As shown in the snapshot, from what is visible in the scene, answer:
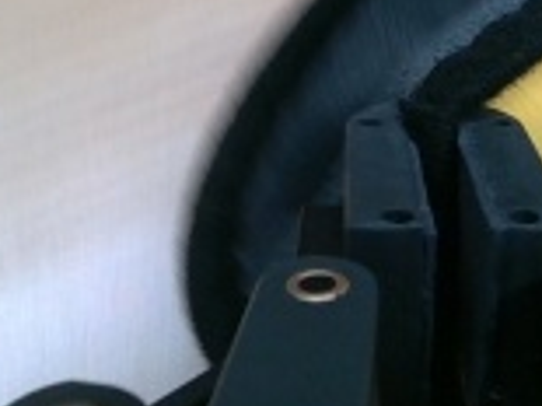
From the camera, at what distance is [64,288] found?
15.4 cm

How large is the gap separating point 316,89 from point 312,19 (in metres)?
0.022

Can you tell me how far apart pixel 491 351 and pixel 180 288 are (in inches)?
3.15

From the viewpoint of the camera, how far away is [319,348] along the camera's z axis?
65 millimetres

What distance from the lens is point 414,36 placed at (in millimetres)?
175

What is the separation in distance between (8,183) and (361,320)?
11.6cm

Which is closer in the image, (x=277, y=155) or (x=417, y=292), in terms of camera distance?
(x=417, y=292)

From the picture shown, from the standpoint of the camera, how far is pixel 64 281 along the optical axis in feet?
0.507

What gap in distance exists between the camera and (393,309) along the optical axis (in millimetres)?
81

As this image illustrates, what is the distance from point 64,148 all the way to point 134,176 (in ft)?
0.056

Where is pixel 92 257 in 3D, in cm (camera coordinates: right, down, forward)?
(-3.5, 1.0, 15.7)

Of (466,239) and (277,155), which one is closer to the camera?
(466,239)

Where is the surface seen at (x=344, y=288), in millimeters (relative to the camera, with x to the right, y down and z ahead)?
(7, 8, 73)

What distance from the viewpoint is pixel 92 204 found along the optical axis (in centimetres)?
16.2

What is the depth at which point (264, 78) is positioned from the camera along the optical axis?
0.175 m

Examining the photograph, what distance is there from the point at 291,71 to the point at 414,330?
0.104 metres

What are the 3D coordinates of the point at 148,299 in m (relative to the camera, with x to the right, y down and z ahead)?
(-0.023, 0.018, 0.151)

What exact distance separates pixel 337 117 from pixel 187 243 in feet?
0.140

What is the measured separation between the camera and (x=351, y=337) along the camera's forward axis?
66 mm

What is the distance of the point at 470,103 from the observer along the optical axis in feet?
0.379
